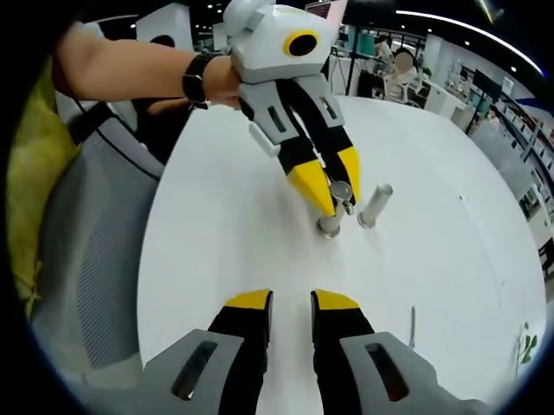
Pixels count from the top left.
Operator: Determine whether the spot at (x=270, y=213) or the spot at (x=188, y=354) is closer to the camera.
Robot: Pretty sure it's the spot at (x=188, y=354).
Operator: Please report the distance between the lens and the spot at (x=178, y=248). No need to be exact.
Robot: Close to 20 centimeters.
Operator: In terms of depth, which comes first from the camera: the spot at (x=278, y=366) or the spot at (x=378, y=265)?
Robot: The nearer one is the spot at (x=278, y=366).
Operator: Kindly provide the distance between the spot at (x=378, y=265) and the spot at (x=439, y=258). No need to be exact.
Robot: Around 11 centimeters, point to point.
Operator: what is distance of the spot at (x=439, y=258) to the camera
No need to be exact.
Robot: Around 19 centimeters.
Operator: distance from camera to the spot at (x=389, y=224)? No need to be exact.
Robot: Maybe 22 centimeters.
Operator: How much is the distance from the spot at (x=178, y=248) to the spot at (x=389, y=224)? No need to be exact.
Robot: Estimated: 28 centimeters.
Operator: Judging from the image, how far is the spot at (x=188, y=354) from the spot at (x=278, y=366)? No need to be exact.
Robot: roughly 13 centimeters
